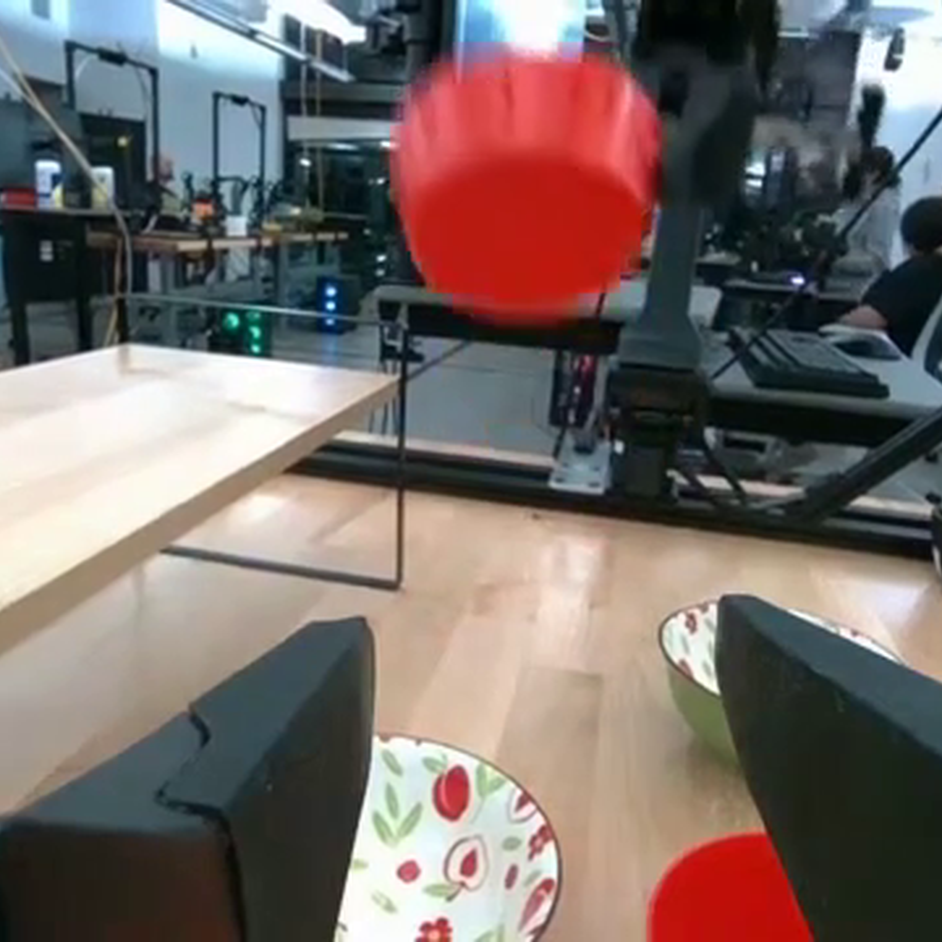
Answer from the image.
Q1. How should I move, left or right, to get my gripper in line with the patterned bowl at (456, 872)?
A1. It's left for the patterned bowl at (456, 872).

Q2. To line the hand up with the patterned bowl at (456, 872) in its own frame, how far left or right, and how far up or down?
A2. It's 0.5 inches left and 7.3 inches down.

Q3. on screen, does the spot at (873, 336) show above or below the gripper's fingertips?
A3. The spot at (873, 336) appears above the gripper's fingertips in the image.

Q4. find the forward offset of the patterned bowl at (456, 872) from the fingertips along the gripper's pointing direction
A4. Something like 5.7 inches.

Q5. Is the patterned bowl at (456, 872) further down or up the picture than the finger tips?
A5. In the picture, the patterned bowl at (456, 872) appears further down.

